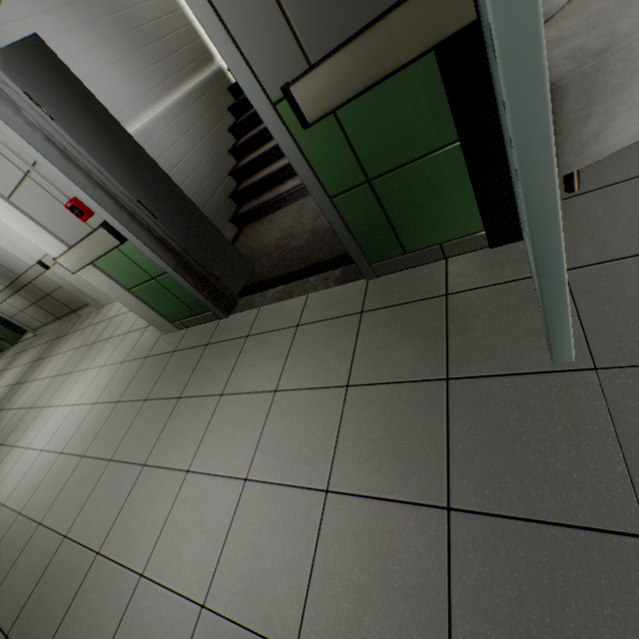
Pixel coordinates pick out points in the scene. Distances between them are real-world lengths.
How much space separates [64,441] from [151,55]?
4.29 meters

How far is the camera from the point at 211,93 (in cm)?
435

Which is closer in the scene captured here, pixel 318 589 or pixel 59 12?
pixel 318 589

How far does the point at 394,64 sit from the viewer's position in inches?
46.4

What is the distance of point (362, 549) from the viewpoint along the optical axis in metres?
1.16

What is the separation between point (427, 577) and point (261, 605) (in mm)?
670

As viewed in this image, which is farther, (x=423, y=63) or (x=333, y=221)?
(x=333, y=221)

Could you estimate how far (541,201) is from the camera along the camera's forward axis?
2.47 feet

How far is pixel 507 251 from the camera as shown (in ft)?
5.39

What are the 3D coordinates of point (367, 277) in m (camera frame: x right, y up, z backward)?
(0.32, 0.28, -2.09)

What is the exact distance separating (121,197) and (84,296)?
4450 mm

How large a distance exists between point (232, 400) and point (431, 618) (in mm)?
1511

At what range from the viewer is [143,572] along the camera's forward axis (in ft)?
5.34

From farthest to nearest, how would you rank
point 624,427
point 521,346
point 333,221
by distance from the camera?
point 333,221, point 521,346, point 624,427

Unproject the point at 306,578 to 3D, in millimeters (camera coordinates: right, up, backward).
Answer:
(-51, -975, -1202)

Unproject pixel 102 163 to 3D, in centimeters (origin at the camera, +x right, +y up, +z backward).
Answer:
(-150, 108, -221)

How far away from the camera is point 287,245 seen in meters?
3.16

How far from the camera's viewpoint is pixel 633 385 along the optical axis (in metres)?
1.03

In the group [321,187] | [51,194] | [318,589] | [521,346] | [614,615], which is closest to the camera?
[614,615]

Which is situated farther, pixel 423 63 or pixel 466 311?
pixel 466 311

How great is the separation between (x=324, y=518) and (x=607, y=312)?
4.47 ft

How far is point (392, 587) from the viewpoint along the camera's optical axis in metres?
1.04

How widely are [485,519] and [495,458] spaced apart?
0.65 feet
